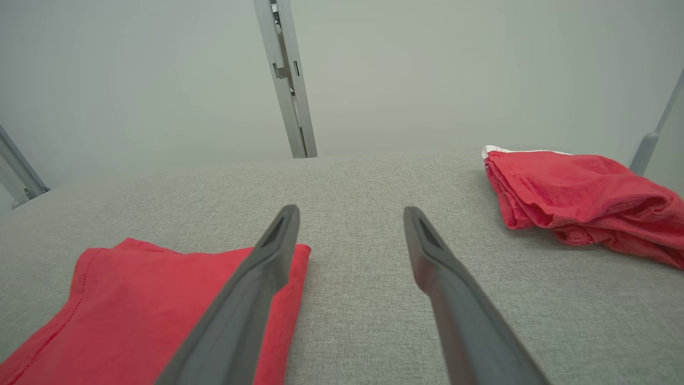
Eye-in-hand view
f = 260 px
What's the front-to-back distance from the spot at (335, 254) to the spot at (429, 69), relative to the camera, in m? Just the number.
0.396
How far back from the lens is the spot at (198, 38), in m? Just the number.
0.644
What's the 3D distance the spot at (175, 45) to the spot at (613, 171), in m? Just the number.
0.882
